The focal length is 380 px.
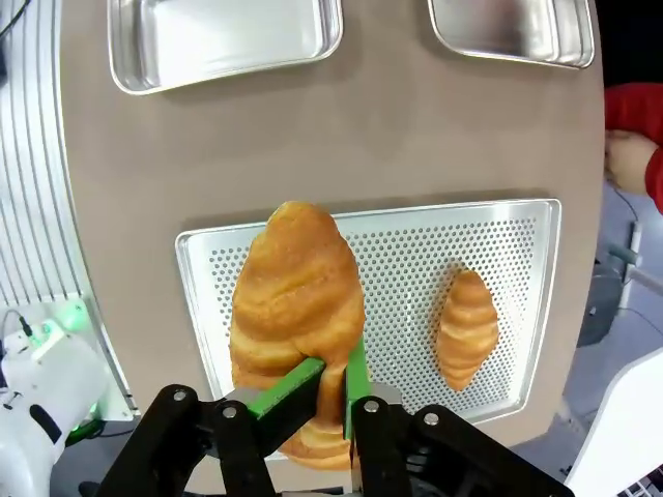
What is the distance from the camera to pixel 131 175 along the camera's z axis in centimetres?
31.5

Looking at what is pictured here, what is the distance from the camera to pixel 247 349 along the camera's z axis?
0.128 meters

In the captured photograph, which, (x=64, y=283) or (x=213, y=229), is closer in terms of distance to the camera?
(x=213, y=229)

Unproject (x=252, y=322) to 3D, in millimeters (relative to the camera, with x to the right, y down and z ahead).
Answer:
(-28, 23, 125)

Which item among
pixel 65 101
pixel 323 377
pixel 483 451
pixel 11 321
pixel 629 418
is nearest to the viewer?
pixel 483 451

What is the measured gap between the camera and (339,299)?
0.416 ft

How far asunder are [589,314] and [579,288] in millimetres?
823

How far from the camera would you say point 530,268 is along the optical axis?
1.300 feet

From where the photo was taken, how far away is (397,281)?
38.0 centimetres

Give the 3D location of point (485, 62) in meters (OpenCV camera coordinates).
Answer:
(0.151, -0.192, 0.317)

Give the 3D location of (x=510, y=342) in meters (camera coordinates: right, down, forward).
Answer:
(0.223, 0.109, 0.428)

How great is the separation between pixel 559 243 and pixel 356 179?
10.27 inches

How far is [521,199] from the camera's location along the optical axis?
0.360 metres

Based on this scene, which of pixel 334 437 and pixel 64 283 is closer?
pixel 334 437

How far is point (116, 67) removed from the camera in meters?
0.234

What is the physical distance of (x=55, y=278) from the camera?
18.46 inches

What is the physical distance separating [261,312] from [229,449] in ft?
0.165

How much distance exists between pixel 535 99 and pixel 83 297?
2.154 ft

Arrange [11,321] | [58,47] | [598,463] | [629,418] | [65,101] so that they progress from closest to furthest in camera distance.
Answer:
1. [65,101]
2. [58,47]
3. [11,321]
4. [629,418]
5. [598,463]

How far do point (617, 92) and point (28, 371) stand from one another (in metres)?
0.925

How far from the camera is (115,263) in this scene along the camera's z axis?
340 millimetres

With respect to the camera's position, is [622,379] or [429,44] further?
[622,379]

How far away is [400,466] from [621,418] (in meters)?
0.801
